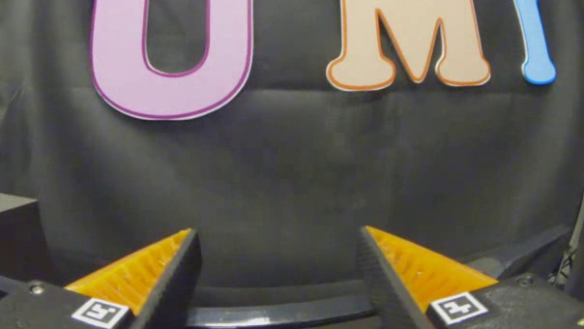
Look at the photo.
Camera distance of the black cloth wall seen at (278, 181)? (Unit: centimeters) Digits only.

44.6

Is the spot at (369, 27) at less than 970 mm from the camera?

yes

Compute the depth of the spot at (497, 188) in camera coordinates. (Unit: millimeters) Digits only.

523

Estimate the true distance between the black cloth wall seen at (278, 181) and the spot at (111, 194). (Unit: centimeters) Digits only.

25.2

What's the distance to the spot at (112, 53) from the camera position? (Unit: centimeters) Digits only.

37.3

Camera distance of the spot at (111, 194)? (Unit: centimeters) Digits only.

42.0

